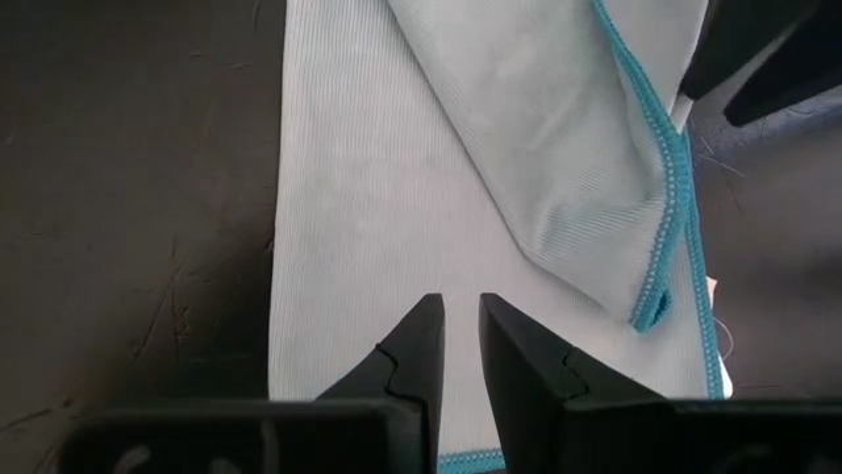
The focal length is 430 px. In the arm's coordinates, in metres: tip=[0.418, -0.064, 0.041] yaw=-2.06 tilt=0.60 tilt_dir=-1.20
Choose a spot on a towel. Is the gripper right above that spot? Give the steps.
Towel: pixel (394, 263)
Spot straight below the gripper: (403, 306)
Error right in the picture ≈ -0.004 m
Error up in the picture ≈ 0.015 m
Picture right, in the arm's axes = (cos(yaw), sin(yaw)) = (cos(-2.06), sin(-2.06)) = (-0.470, -0.883)
Picture up, in the arm's axes = (-sin(yaw), cos(yaw)) = (0.883, -0.470)
Move = error right · picture right + error up · picture up = -0.004 · (-0.470, -0.883) + 0.015 · (0.883, -0.470) = (0.015, -0.004) m
Target = tip + move = (0.418, -0.064) + (0.015, -0.004) = (0.433, -0.068) m
Distance to move = √(0.015² + (-0.004)²) = 0.016 m
Lined up (within 0.02 m)? 0.016 < 0.02, so yes
